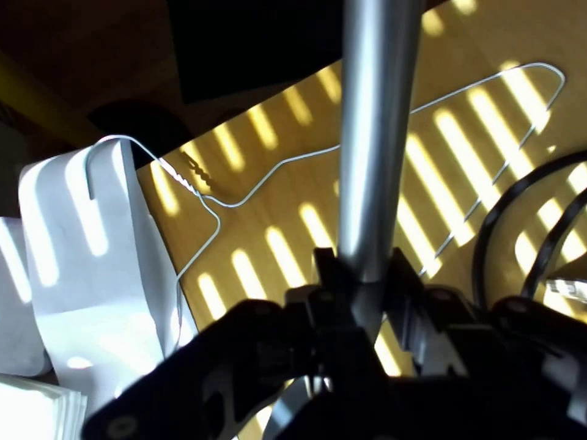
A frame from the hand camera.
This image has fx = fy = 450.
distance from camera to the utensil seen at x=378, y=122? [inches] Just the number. 4.6
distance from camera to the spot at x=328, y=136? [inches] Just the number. 12.5
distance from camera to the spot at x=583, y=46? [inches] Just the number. 12.4
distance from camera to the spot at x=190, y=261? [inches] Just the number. 12.0
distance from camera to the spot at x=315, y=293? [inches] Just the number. 5.1
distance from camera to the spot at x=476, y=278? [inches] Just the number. 11.5
